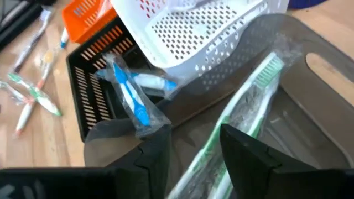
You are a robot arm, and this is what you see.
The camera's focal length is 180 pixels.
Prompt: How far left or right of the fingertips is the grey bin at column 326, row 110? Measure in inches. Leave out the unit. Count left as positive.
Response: -4

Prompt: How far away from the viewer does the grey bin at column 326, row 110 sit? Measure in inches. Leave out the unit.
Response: 6

